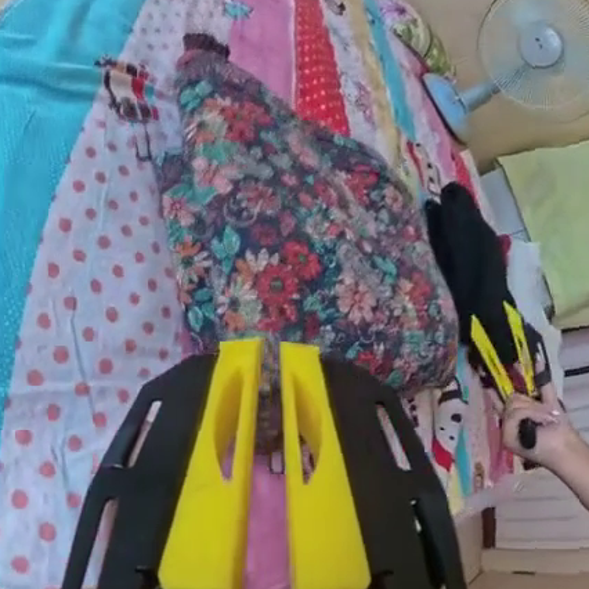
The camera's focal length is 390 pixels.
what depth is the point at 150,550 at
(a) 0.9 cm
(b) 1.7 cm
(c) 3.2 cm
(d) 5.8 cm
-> (d)
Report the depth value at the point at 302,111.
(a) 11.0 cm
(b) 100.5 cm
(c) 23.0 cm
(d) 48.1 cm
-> (d)
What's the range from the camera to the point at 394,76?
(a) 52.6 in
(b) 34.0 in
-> (b)
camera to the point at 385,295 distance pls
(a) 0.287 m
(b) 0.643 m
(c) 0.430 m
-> (a)
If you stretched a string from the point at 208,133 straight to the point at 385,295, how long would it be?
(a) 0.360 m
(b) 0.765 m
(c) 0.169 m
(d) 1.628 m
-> (c)
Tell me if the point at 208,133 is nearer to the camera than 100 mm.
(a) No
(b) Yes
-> (a)
